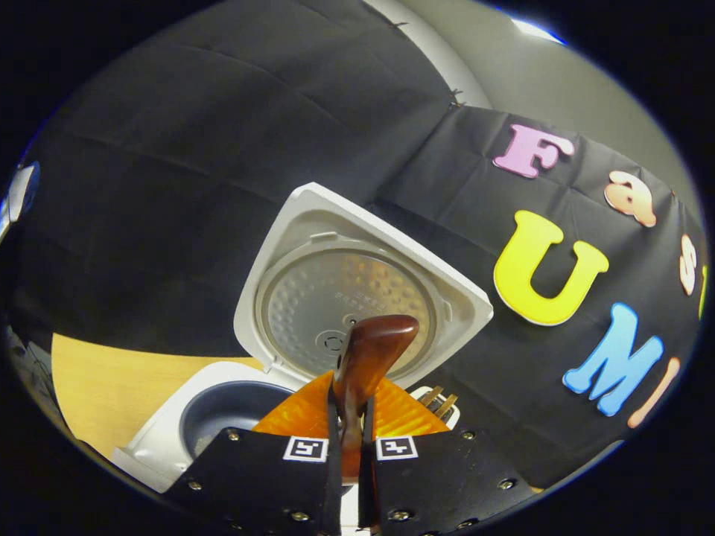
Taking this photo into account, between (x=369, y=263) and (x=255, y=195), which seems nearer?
(x=369, y=263)

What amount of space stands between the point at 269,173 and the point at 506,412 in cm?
117.9

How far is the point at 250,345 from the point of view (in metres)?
0.247

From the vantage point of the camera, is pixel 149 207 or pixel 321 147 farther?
pixel 321 147

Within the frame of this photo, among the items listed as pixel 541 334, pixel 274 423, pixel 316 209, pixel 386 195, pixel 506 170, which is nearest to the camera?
pixel 274 423

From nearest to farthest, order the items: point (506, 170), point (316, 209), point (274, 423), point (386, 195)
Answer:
1. point (274, 423)
2. point (316, 209)
3. point (506, 170)
4. point (386, 195)

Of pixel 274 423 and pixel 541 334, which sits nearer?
pixel 274 423

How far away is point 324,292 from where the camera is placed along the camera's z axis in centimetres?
22.8

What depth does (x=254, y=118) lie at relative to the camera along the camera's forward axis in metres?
0.628

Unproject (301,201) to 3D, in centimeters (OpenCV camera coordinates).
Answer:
(-4.7, -6.4, 19.1)

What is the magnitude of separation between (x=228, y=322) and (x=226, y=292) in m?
0.181

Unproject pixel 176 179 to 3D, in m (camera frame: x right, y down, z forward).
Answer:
(-0.620, -0.355, 0.595)

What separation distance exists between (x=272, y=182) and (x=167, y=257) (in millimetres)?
516

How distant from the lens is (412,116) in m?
0.950

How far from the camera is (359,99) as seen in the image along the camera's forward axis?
751mm

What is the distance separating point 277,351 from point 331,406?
183mm

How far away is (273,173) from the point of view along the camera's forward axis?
79.8 centimetres

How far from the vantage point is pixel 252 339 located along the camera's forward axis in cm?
24.3

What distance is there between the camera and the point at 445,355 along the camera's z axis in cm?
23.6

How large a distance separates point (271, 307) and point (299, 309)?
0.099 feet

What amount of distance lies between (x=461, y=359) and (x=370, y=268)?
0.551 metres

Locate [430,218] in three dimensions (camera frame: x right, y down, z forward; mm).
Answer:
(282, -218, 884)

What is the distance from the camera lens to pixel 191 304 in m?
0.813
